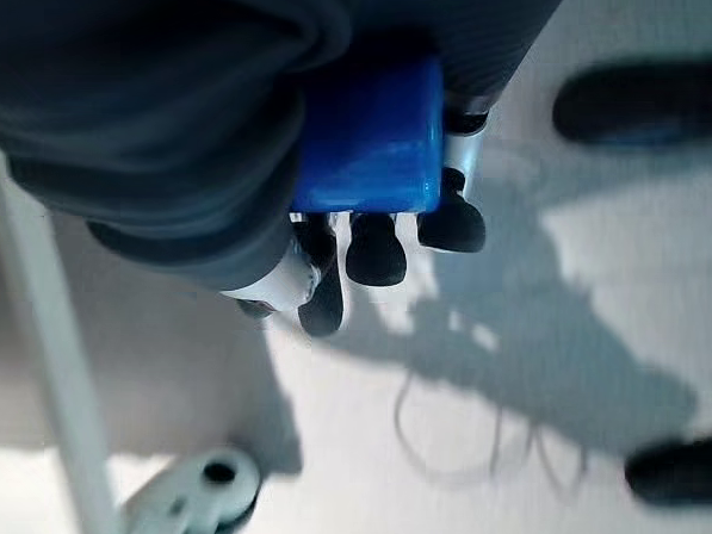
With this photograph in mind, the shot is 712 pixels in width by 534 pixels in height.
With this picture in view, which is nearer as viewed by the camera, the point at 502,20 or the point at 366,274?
the point at 502,20

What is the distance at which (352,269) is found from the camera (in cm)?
14.1

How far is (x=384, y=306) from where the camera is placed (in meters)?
0.46

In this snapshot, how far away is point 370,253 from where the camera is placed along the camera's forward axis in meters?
0.14

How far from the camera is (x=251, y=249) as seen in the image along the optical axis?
0.08 metres

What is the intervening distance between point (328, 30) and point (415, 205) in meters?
0.05

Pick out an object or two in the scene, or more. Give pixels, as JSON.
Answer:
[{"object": "blue handle", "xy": [367, 142]}]

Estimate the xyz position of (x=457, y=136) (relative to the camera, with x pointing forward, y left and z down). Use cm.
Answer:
(12.8, -3.2, -4.2)

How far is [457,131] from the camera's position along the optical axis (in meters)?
0.13

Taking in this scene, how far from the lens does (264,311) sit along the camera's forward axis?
12.5 centimetres

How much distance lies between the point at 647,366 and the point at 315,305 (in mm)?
459

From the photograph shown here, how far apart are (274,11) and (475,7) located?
0.05 meters

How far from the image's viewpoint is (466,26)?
90 millimetres

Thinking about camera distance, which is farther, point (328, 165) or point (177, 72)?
point (328, 165)

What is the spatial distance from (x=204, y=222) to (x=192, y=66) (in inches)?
0.98

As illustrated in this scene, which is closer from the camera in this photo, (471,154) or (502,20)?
(502,20)

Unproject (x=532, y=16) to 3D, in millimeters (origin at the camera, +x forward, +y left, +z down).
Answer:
(90, -39, -56)

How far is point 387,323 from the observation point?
463 millimetres
